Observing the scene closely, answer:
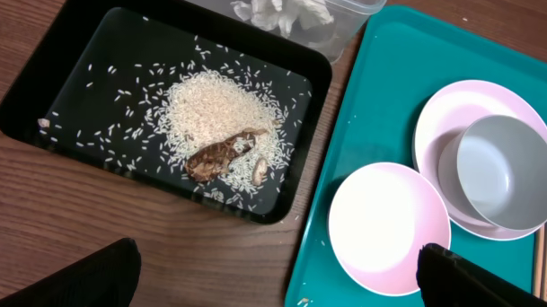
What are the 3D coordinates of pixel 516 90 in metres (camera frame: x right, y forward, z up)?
(0.322, 0.374, 0.084)

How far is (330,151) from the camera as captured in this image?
0.31 meters

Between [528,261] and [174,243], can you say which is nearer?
[174,243]

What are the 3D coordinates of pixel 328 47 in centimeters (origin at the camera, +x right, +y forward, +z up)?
(6.3, 33.4, 12.2)

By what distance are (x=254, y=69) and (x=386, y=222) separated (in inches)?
8.71

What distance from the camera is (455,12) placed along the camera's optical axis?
39.4cm

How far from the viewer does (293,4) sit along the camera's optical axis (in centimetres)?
27.3

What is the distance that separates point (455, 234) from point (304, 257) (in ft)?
0.57

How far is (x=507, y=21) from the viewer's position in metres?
0.40

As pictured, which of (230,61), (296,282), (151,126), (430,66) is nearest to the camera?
(296,282)

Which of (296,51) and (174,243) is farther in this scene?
(296,51)

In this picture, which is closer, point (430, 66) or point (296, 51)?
point (296, 51)

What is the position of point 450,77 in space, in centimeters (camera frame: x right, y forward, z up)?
(22.7, 36.5, 9.7)

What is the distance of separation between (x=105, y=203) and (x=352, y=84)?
29.0 centimetres

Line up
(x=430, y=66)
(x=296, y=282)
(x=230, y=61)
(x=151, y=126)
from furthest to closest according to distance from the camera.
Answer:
(x=430, y=66) → (x=230, y=61) → (x=151, y=126) → (x=296, y=282)

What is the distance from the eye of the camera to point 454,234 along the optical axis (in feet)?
1.04

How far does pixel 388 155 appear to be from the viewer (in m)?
0.33

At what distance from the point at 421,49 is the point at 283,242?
297 mm

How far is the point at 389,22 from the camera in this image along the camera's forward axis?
1.213 feet

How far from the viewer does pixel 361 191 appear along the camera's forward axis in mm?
290

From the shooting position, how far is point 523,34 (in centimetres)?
40.1

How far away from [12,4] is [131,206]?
0.838 feet

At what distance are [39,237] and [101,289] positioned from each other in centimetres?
26.2
